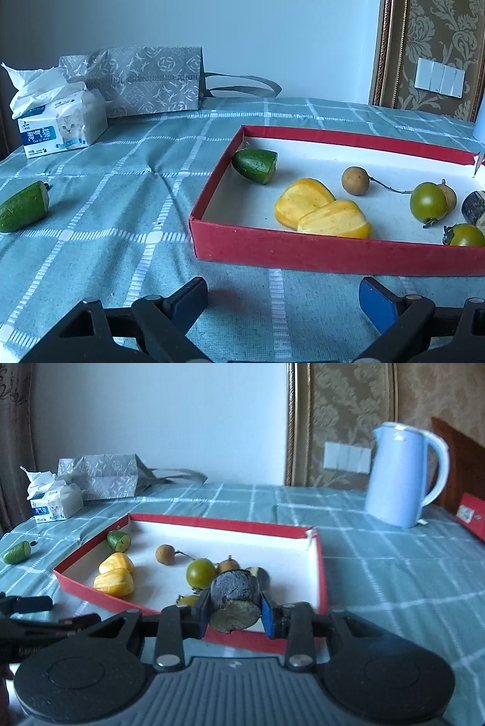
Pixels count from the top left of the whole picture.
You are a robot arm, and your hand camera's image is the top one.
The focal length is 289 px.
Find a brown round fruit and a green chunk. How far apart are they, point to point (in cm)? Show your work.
Brown round fruit: at (356, 181), depth ≈ 25.3 cm
Green chunk: at (256, 166), depth ≈ 25.7 cm
Difference across the image ≈ 9.0 cm
Depth difference = 25.7 - 25.3 = 0.4 cm
Distance = sqrt(difference across the image^2 + depth difference^2) = sqrt(9.0^2 + 0.4^2) = 9.0 cm
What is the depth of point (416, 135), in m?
0.467
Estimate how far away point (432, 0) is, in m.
0.549
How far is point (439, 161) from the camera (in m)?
0.326
